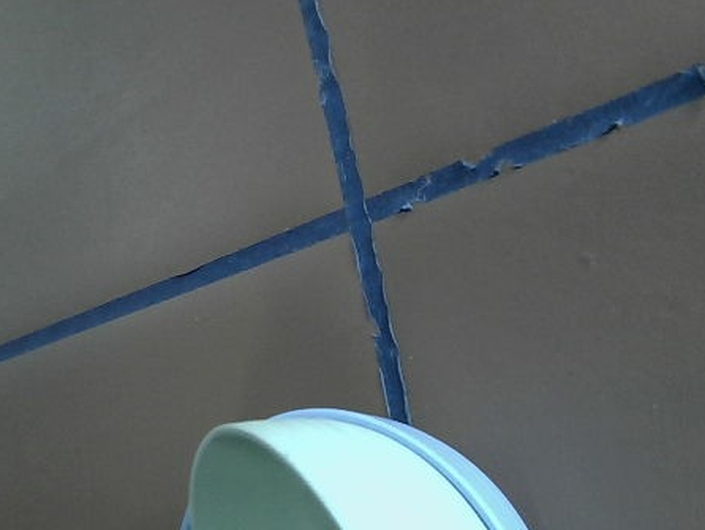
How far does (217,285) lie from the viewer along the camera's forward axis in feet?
1.087

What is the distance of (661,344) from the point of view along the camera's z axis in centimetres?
22.6

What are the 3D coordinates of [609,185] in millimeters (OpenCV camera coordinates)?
(82, -25, 238)

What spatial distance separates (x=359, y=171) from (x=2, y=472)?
297mm

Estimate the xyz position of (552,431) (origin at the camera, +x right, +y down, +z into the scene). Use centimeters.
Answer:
(6.6, 5.5, 24.3)

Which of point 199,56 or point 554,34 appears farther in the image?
point 199,56

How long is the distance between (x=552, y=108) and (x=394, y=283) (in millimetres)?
84

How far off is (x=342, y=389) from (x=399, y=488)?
3.37 inches

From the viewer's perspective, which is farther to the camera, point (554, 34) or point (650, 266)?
point (554, 34)

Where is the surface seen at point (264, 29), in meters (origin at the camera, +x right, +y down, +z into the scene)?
(-0.038, -0.102, 0.322)

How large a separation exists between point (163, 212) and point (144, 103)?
57 millimetres

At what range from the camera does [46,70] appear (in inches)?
16.22

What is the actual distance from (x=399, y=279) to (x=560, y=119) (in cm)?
8.0

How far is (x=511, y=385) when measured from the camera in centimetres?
25.2

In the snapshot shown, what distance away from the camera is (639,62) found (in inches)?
9.24

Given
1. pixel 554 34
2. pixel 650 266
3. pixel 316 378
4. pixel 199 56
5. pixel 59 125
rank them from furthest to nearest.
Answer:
pixel 59 125 → pixel 199 56 → pixel 316 378 → pixel 554 34 → pixel 650 266

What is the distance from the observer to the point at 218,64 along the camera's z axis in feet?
1.105

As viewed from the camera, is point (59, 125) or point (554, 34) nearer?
point (554, 34)

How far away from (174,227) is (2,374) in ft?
0.554

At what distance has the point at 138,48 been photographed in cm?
36.9

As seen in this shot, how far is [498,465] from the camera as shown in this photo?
0.253 m

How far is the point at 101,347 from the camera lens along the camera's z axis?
376 mm

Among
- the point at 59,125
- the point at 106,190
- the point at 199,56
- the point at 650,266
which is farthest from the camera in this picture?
the point at 59,125
